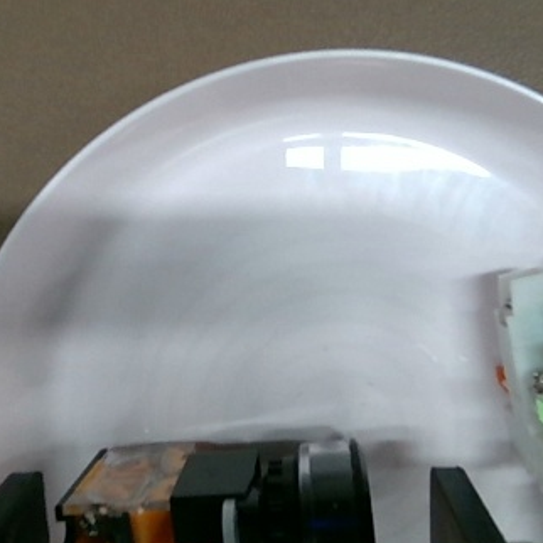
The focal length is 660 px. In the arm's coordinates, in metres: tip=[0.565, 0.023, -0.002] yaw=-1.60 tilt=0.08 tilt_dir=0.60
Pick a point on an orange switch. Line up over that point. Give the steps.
Orange switch: at (209, 537)
Going straight down, the gripper lands at: (237, 481)
Error right in the image ≈ -0.002 m
Error up in the image ≈ 0.001 m
Image right, in the arm's axes = (cos(yaw), sin(yaw)) = (cos(-1.60), sin(-1.60)) = (-0.029, -1.000)
Image up, in the arm's axes = (-sin(yaw), cos(yaw)) = (1.000, -0.029)
Move = error right × image right + error up × image up = -0.002 × (-0.029, -1.000) + 0.001 × (1.000, -0.029) = (0.001, 0.002) m
Goal = tip + move = (0.565, 0.023) + (0.001, 0.002) = (0.566, 0.025) m
Length of the move = √(0.001² + 0.002²) = 0.002 m
Lined up already (within 0.02 m)? 0.002 < 0.02, so yes
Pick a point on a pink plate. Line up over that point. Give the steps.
Pink plate: at (294, 241)
Going straight down, the gripper lands at: (237, 481)
Error right in the image ≈ 0.015 m
Error up in the image ≈ 0.059 m
Image right, in the arm's axes = (cos(yaw), sin(yaw)) = (cos(-1.60), sin(-1.60)) = (-0.029, -1.000)
Image up, in the arm's axes = (-sin(yaw), cos(yaw)) = (1.000, -0.029)
Move = error right × image right + error up × image up = 0.015 × (-0.029, -1.000) + 0.059 × (1.000, -0.029) = (0.059, -0.017) m
Goal = tip + move = (0.565, 0.023) + (0.059, -0.017) = (0.624, 0.006) m
Length of the move = √(0.059² + (-0.017)²) = 0.061 m
Lined up already (within 0.02 m)? 0.061 ≥ 0.02, so no
